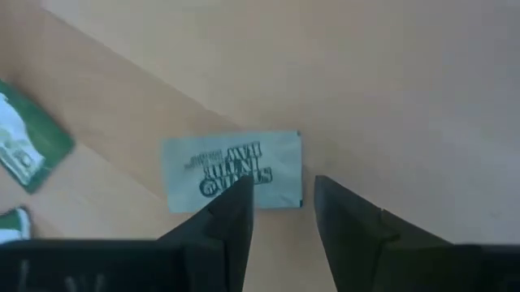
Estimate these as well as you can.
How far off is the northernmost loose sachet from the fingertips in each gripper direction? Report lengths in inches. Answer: 0.9 left, 0.1 up, 0.4 forward
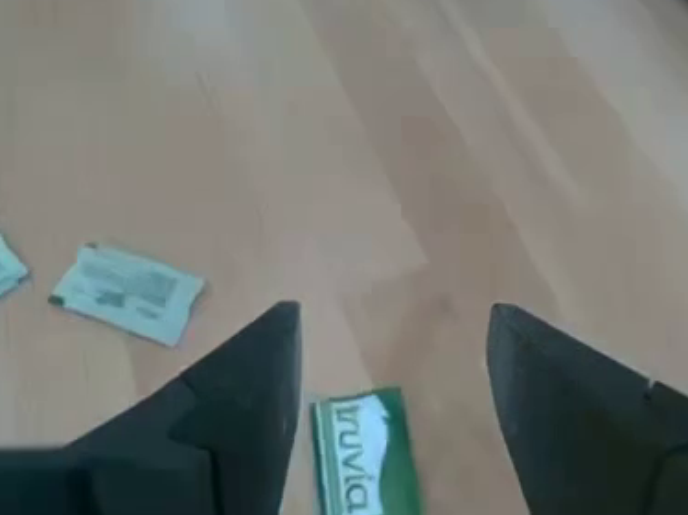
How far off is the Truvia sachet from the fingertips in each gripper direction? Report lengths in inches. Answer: 0.2 left, 4.2 down, 3.7 forward
